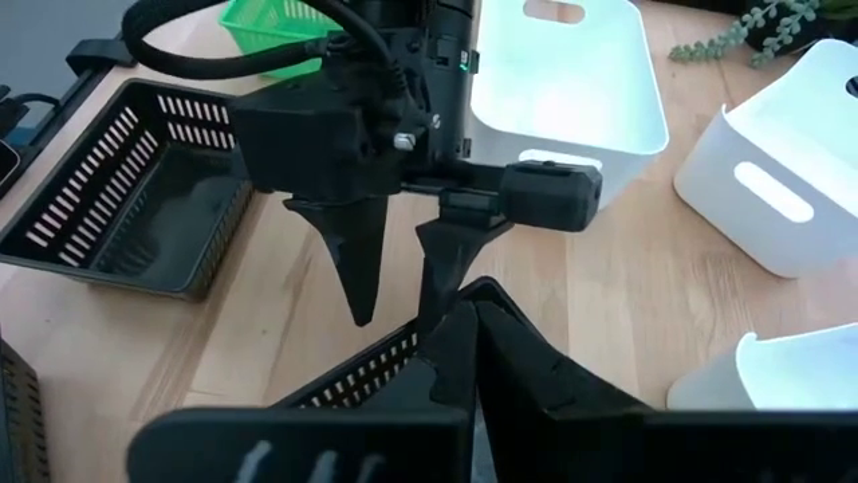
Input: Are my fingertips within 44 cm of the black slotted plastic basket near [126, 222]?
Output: yes
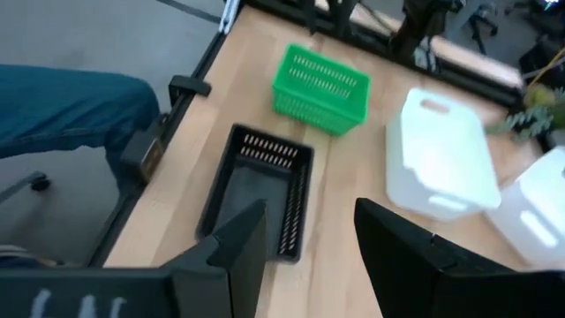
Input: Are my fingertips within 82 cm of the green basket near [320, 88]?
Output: yes
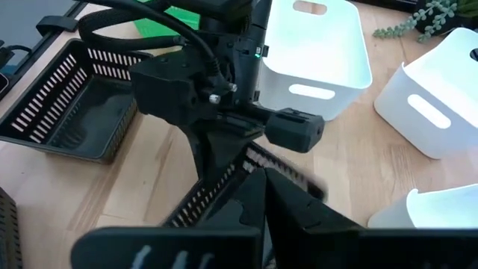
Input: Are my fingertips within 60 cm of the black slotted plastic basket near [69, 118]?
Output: yes
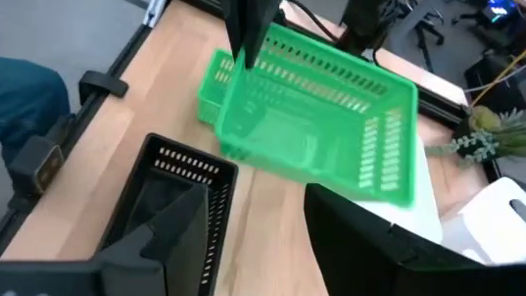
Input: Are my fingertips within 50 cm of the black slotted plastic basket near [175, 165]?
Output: yes
